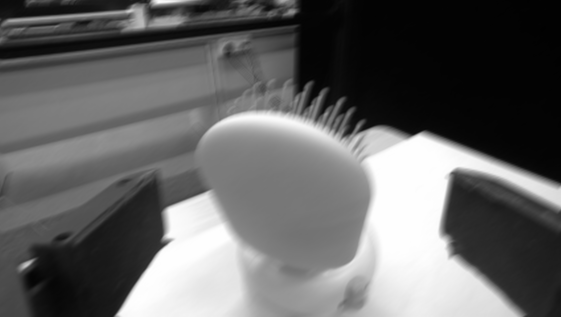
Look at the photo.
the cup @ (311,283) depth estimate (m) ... 0.18
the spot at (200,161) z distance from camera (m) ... 0.12
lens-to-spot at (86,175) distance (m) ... 1.70
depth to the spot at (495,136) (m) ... 0.98
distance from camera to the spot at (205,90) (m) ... 1.64
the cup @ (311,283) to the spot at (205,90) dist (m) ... 1.59
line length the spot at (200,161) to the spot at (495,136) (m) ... 1.16
